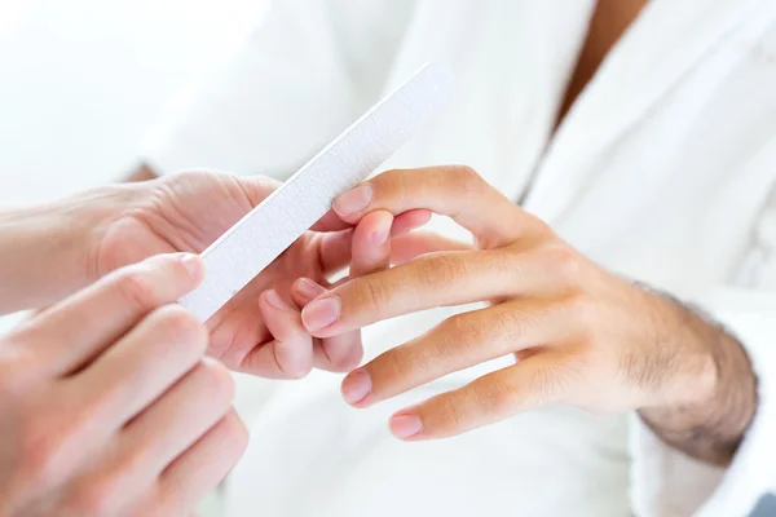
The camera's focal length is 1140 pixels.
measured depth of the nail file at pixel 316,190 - 45.4 centimeters
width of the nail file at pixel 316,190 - 1.9 centimeters
